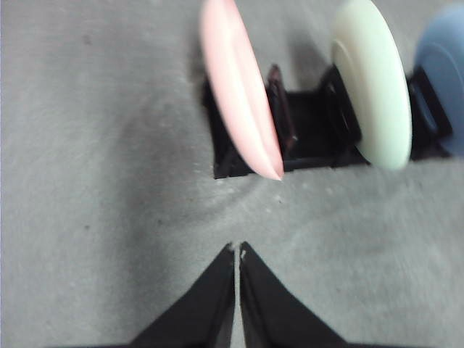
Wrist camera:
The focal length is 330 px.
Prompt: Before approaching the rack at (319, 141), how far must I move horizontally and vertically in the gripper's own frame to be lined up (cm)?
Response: 10.9 cm right; 4.3 cm down

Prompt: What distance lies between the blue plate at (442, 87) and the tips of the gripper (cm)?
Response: 41.0 cm

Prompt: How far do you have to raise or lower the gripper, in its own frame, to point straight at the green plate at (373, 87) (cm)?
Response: 4.0 cm up

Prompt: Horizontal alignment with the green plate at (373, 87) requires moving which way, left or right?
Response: right

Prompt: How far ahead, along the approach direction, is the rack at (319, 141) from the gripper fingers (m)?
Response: 0.326 m

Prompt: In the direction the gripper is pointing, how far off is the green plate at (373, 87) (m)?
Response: 0.207 m

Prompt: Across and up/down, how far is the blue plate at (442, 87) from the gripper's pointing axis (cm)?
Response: 25.5 cm right; 2.8 cm up

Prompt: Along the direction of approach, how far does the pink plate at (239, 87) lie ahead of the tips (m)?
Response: 0.162 m

